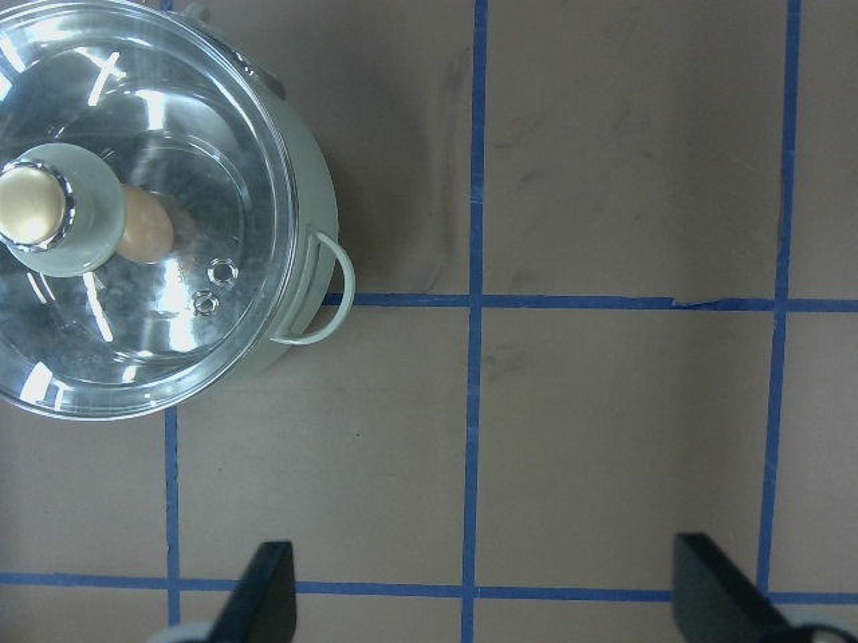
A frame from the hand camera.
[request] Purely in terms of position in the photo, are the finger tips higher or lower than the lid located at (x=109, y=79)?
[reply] lower
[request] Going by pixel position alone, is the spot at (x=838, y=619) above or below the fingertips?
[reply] below
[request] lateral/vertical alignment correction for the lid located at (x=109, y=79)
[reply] left 22.2 cm and up 19.3 cm
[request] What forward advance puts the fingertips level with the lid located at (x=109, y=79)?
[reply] 26.0 cm
